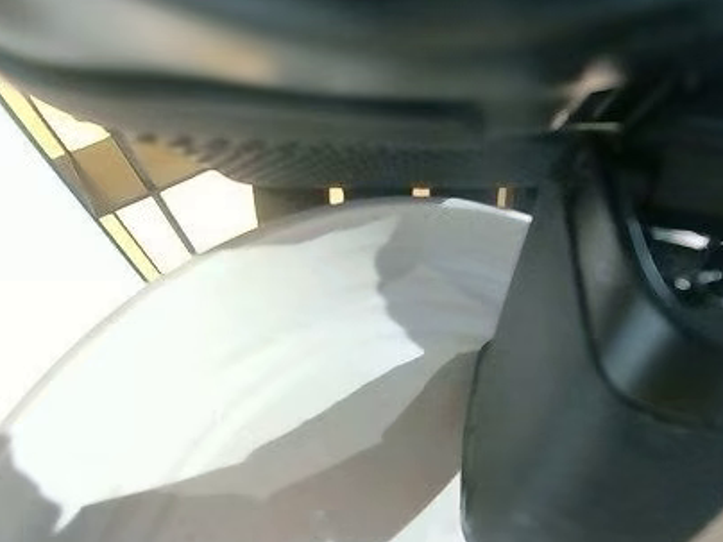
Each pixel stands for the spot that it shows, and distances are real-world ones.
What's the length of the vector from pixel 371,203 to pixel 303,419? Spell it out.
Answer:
Five centimetres
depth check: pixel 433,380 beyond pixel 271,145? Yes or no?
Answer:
Yes
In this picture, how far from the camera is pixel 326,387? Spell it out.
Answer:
Twelve centimetres
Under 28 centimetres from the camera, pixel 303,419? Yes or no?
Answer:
Yes
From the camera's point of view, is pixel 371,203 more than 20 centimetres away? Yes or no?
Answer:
No
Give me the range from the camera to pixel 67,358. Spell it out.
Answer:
Ten centimetres
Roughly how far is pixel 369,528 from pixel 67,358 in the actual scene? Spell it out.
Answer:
Seven centimetres
